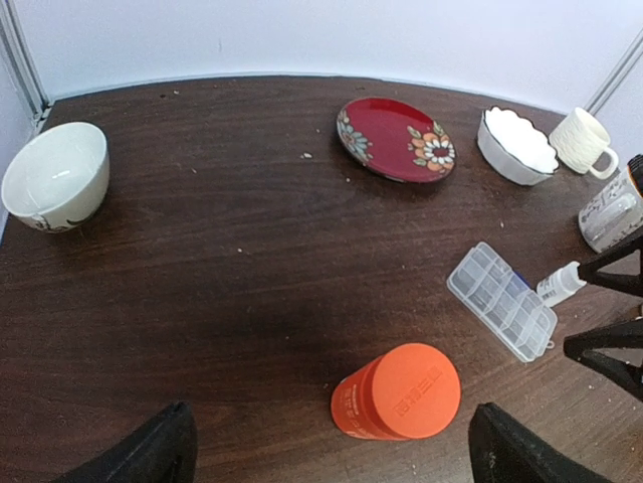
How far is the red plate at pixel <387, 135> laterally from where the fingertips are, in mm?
Right: 67 mm
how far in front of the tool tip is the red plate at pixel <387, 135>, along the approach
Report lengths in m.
Roughly 0.372 m
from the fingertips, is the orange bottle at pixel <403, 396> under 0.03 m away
No
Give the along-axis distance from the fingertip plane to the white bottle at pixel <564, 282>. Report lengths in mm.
Roughly 207 mm
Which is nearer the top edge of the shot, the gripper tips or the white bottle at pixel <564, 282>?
The white bottle at pixel <564, 282>
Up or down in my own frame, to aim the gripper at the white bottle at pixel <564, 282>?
Down
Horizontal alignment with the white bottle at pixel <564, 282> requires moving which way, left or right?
Right
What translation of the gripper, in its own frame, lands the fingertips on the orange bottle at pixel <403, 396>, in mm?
Right: 35 mm, down: 45 mm and forward: 51 mm
